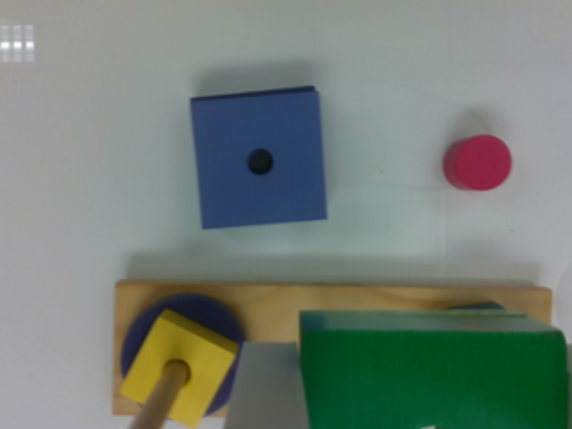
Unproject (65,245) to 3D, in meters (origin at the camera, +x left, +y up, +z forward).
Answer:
(0.149, -0.022, 0.370)

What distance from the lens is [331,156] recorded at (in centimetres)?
36.6

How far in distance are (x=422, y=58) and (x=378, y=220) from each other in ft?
0.36

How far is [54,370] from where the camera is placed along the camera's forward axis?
14.74 inches

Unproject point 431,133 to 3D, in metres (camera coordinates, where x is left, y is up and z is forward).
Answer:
(-0.096, 0.053, 0.364)

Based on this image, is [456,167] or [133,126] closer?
[456,167]

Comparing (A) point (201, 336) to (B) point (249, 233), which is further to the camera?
(B) point (249, 233)

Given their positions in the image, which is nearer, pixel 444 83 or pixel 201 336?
pixel 201 336

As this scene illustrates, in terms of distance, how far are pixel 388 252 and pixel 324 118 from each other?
0.327 feet

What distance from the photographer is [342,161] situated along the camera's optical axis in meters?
0.37

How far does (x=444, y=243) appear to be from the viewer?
369 millimetres

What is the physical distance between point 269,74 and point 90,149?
0.421 ft

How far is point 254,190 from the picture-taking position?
34.1 centimetres

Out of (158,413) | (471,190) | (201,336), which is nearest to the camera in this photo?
(158,413)

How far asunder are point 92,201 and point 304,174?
145 millimetres

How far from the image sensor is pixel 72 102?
0.36 metres

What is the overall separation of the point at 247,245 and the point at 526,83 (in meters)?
0.21

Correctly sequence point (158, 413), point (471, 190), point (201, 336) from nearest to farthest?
point (158, 413), point (201, 336), point (471, 190)

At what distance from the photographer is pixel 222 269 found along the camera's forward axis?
0.37 m

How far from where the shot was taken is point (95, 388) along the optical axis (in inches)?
14.77

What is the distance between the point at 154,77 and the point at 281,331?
0.19 meters

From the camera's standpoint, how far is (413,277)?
1.214 feet

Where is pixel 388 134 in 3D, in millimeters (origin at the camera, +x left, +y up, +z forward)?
(-67, 52, 365)
